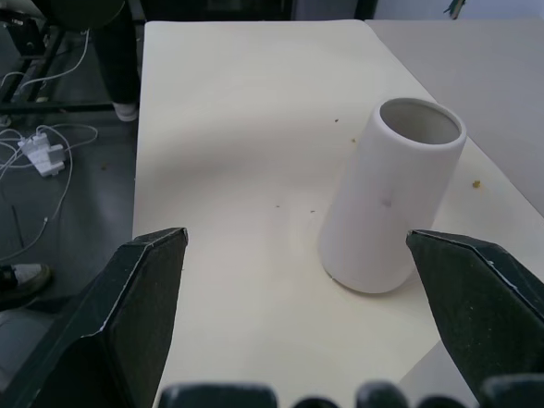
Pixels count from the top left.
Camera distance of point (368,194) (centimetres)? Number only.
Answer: 23.4
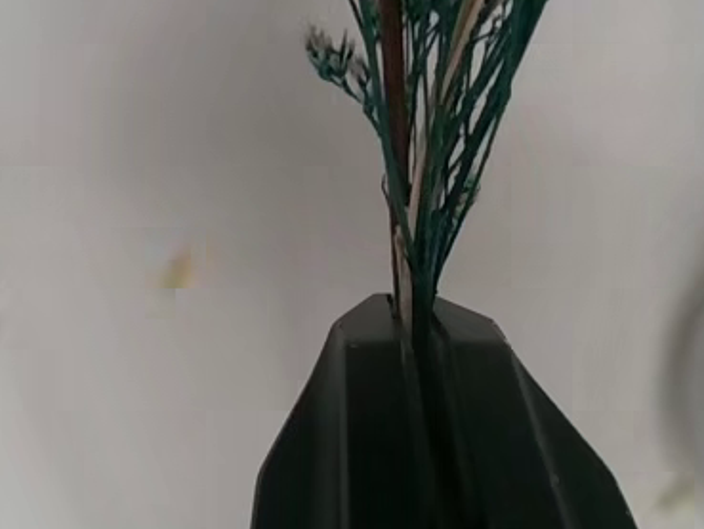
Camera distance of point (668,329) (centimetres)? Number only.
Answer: 20.0
